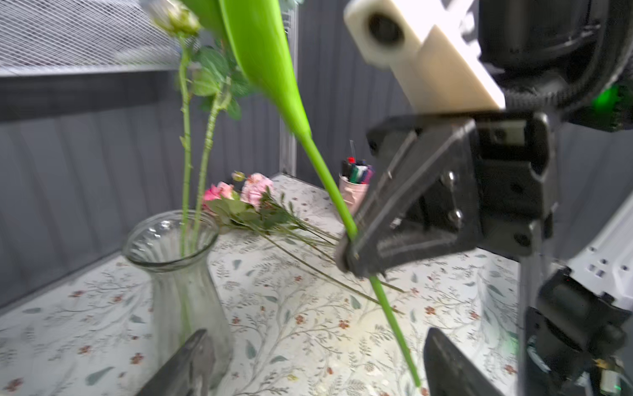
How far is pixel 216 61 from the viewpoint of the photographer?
33.9 cm

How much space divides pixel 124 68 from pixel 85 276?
1.218 ft

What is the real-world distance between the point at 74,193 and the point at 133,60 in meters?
0.261

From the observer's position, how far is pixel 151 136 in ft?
1.984

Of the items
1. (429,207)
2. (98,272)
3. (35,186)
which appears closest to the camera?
(429,207)

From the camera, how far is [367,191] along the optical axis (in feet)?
0.468

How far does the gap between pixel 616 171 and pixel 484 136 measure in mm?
668

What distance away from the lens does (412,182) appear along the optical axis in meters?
0.127

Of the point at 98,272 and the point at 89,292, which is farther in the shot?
the point at 98,272

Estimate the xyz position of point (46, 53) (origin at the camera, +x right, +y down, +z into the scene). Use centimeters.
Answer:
(-35.7, -18.1, 36.2)

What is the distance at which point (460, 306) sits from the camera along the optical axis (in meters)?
0.536

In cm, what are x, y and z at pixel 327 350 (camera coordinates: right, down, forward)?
(1.7, 21.9, 45.0)

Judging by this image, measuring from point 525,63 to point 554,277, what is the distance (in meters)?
0.386

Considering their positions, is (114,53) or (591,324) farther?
(114,53)

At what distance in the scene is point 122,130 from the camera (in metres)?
0.553

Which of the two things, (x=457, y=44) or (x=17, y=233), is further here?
(x=17, y=233)

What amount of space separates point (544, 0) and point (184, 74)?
35.9cm

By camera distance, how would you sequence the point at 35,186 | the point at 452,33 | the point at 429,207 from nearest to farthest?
1. the point at 452,33
2. the point at 429,207
3. the point at 35,186

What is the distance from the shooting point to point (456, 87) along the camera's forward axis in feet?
0.441

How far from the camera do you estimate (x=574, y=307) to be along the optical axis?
381 mm

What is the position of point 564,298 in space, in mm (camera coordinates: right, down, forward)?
(338, 127, 393)

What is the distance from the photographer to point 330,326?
48.5 centimetres

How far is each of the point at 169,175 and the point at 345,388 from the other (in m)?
0.555
